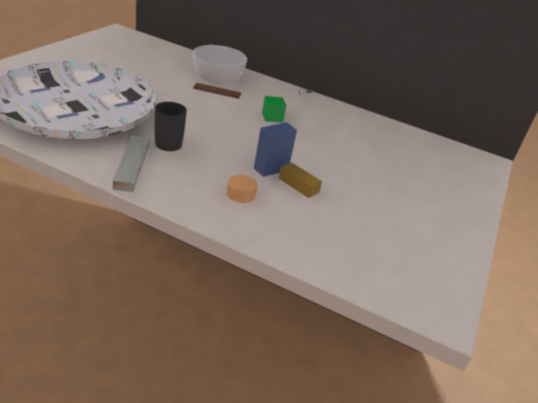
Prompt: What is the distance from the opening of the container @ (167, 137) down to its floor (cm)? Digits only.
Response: 6.2

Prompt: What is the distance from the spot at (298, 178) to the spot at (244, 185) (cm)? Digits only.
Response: 9.3

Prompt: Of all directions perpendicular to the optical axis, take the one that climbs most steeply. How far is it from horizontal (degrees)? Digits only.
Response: 55

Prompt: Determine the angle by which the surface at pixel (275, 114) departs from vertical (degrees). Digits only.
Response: 0

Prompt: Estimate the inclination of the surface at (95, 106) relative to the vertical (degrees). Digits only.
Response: 90

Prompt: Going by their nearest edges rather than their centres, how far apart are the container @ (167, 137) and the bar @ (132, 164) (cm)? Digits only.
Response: 0.9

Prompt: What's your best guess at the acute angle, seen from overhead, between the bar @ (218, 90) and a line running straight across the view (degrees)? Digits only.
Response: 10

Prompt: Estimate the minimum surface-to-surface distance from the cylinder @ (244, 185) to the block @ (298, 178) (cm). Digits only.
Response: 6.1

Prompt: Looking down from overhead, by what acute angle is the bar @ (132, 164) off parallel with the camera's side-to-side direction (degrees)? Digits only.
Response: 89

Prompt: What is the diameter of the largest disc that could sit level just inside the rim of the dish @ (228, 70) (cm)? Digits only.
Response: 11.1

